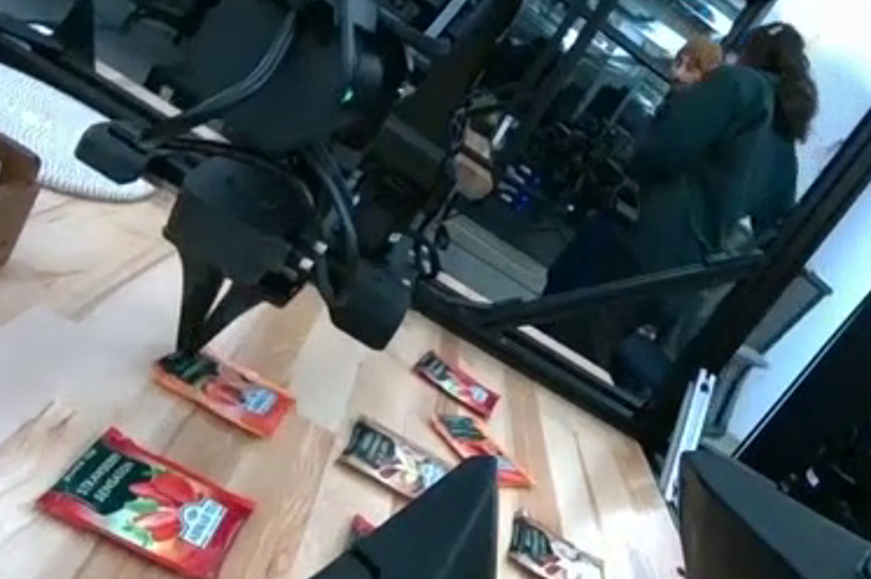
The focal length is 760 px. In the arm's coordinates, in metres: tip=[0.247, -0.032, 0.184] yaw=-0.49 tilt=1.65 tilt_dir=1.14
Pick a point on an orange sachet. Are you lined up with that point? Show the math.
Orange sachet: at (232, 395)
Going straight down, the gripper lands: below the picture
Gap right in the picture ~ -0.104 m
Gap up in the picture ~ 0.318 m
Picture right, in the arm's axes = (cos(yaw), sin(yaw)) = (cos(-0.49), sin(-0.49)) = (0.882, -0.471)
Picture up, in the arm's axes = (-sin(yaw), cos(yaw)) = (0.471, 0.882)
Move = gap right * picture right + gap up * picture up = -0.104 * (0.882, -0.471) + 0.318 * (0.471, 0.882) = (0.058, 0.329) m
New position = tip + move = (0.247, -0.032) + (0.058, 0.329) = (0.305, 0.297) m
Distance to move = sqrt(0.058**2 + 0.329**2) = 0.334 m
Lined up (within 0.02 m)? 0.334 >= 0.02, so no
